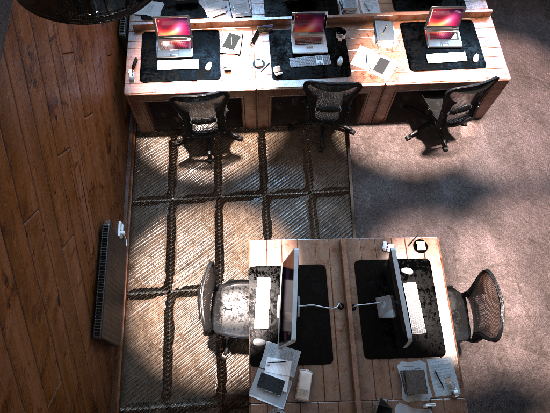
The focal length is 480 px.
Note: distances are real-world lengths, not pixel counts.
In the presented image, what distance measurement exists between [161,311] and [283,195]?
1.79 metres

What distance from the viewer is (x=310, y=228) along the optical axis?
518 cm

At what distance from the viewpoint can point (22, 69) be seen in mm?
2953

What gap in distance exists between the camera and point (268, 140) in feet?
18.4

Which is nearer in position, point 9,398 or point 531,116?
point 9,398

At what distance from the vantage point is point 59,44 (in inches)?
140

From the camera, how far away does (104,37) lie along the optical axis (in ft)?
15.5

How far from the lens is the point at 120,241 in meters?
4.61

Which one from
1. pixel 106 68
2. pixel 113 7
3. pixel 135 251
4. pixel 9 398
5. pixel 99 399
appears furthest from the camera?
pixel 135 251

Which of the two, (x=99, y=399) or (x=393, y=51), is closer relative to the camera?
(x=99, y=399)

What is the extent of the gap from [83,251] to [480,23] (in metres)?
4.86

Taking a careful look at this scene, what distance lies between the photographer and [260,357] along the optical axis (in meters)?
3.91

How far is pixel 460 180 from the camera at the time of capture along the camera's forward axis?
544cm

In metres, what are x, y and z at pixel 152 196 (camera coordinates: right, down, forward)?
(-1.36, -0.11, 5.28)

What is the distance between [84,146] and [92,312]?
1.39m

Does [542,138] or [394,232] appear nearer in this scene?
[394,232]

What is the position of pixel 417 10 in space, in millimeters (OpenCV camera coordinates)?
(1640, -2251, 5478)

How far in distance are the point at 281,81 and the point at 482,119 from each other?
8.45 ft

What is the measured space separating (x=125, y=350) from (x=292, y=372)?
1.76 metres

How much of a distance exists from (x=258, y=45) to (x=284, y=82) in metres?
0.57

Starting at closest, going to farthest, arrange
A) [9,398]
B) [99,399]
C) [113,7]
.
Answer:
[113,7] < [9,398] < [99,399]

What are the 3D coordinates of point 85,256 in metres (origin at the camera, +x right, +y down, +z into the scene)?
(-1.54, 0.41, 3.88)

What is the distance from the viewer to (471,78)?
511 centimetres
